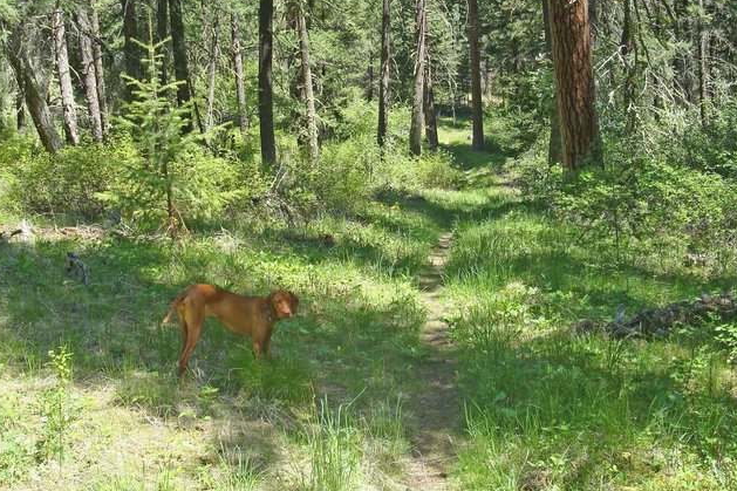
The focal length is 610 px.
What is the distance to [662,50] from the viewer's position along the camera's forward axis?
12.6m

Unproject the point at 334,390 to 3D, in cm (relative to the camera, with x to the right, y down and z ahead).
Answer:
(-28, 118, 503)

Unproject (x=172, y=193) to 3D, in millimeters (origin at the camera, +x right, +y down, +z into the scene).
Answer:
(-2531, -672, 7923)

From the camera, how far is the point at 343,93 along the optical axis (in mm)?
31815

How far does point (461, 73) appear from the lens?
58.4 meters

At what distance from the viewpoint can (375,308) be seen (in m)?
7.10

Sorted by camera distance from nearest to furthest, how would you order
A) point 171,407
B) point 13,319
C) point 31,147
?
point 171,407
point 13,319
point 31,147

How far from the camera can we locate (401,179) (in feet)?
64.2

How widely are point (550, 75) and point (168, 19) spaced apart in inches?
365

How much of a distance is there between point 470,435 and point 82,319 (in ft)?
12.2

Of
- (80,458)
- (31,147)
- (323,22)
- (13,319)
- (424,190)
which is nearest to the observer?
(80,458)

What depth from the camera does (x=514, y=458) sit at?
12.5ft

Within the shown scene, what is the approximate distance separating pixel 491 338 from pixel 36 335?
412 cm

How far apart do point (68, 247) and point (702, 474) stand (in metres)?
7.63

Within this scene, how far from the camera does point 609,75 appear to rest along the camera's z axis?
44.7 feet

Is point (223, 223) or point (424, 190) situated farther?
point (424, 190)

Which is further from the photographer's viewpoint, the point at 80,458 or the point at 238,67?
the point at 238,67

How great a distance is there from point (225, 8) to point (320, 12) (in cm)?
343

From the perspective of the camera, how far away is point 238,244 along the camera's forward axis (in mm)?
8820

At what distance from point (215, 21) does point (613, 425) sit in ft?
66.0

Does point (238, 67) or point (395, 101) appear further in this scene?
point (395, 101)

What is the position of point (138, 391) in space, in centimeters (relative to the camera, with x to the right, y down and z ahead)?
(-164, 104, 443)

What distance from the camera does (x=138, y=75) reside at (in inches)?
563
